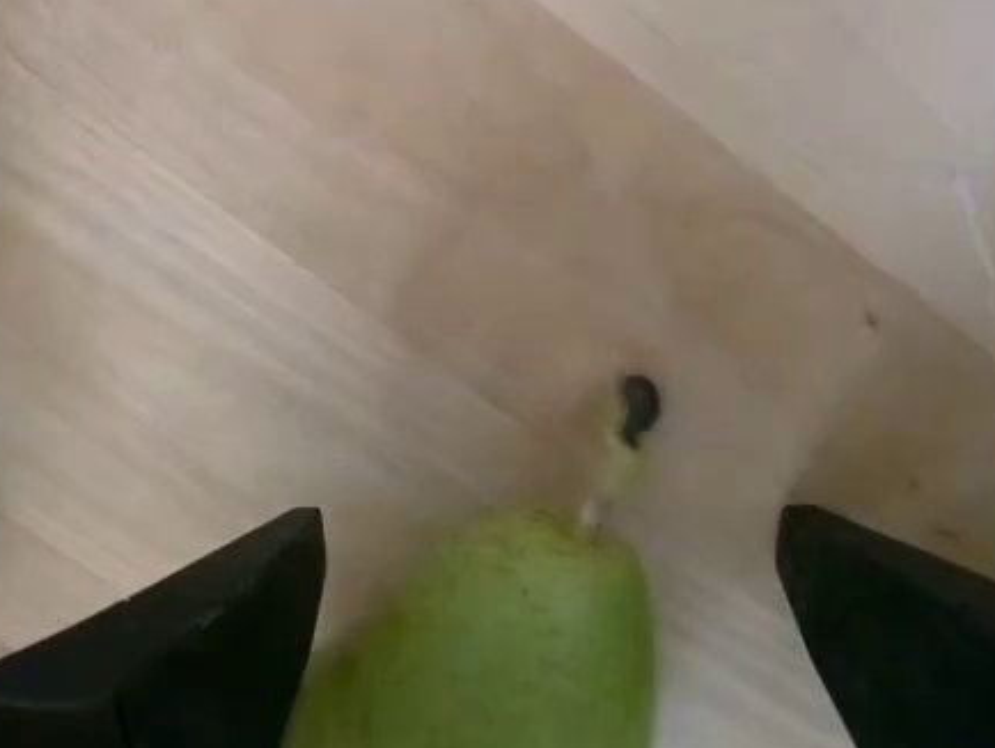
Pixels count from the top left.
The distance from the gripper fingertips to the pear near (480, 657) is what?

2.8 cm

